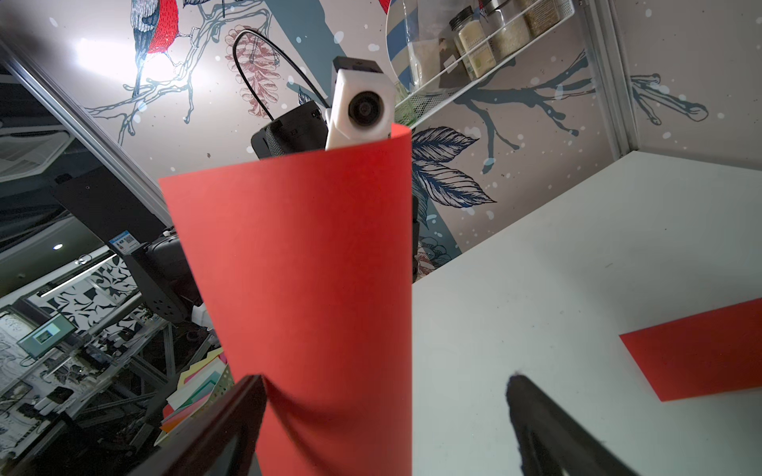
Prompt: Looking down the gripper's axis, how far ahead of the tips is the red paper at 697,356? Report lengths in cm.
Response: 14.8

Prompt: Should the hand be moved left or right to match up with the red paper at 697,356?
Response: right

